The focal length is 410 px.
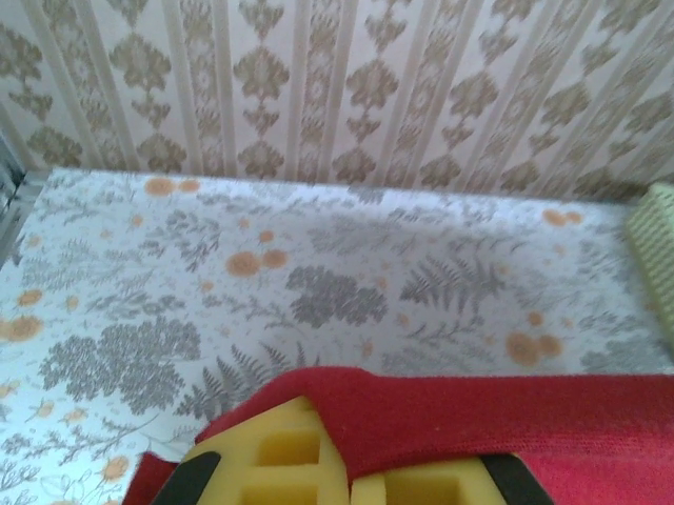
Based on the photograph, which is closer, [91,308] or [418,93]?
[91,308]

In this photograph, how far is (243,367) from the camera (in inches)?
17.49

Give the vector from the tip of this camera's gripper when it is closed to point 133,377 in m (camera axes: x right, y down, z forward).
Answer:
(-0.216, 0.094, 0.327)

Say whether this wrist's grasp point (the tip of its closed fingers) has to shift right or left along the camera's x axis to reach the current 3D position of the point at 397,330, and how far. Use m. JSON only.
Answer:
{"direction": "right", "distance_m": 0.067}

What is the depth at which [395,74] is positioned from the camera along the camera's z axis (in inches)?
20.52

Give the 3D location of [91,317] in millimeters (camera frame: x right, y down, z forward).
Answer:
(-277, 71, 452)

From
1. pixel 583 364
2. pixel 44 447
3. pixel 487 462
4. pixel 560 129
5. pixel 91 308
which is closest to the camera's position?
pixel 487 462

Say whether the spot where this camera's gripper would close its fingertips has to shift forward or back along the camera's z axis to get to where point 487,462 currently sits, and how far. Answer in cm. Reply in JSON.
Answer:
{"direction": "back", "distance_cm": 3.4}

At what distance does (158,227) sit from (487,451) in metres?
0.55

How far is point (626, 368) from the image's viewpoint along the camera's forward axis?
51.5 centimetres

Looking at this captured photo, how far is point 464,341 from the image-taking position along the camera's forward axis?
1.655ft

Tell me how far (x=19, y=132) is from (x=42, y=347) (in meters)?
0.31

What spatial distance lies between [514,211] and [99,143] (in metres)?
0.63

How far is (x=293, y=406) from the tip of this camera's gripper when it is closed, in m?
0.02

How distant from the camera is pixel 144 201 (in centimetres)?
56.1

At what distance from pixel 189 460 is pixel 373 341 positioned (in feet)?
1.43

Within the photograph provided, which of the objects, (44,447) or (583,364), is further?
(583,364)

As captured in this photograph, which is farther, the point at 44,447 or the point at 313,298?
the point at 313,298

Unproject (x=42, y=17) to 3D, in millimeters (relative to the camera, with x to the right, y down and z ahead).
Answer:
(-320, -254, 437)

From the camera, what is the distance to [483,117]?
22.94 inches

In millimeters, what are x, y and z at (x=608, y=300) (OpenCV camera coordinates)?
(382, 67, 580)

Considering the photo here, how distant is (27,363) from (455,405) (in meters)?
0.49

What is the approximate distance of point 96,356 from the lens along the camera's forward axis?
0.43 m

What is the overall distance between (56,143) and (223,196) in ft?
0.78

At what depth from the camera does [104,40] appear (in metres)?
0.46

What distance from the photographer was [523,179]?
0.69 meters

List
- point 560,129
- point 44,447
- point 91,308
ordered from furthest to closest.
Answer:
point 560,129 → point 91,308 → point 44,447
